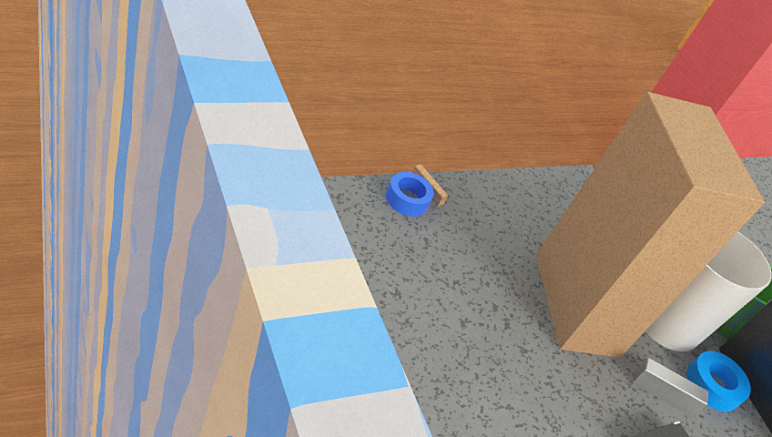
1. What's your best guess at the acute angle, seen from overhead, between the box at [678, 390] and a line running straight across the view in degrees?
25
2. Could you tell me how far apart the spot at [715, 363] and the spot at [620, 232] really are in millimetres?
210
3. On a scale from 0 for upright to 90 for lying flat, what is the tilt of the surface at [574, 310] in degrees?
0
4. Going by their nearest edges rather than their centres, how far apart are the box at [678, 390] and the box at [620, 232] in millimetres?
18
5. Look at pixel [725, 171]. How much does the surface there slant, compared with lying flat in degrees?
0
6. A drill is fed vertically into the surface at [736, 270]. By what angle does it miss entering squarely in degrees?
88
